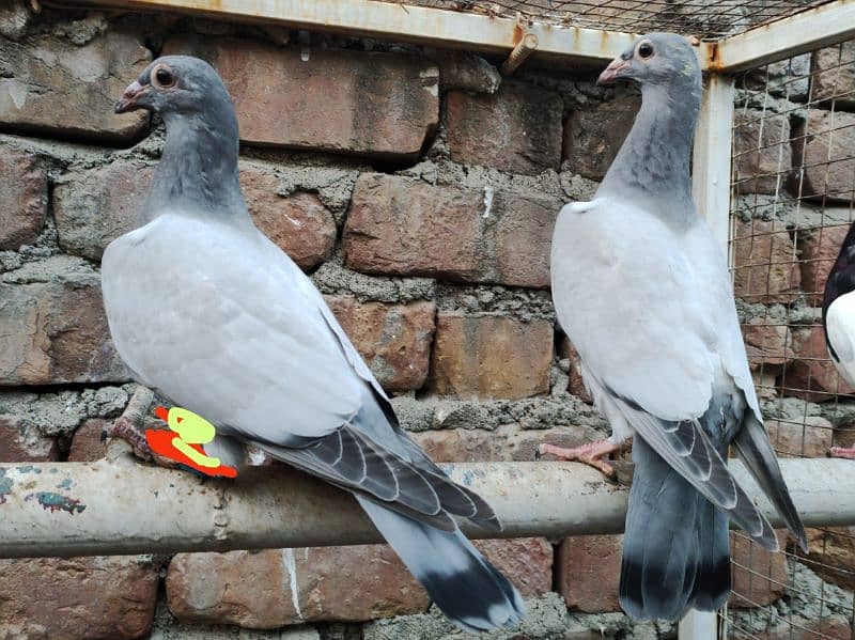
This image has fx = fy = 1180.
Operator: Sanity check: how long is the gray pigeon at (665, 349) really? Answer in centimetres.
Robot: 33.8
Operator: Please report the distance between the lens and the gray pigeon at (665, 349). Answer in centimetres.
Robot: 69.0
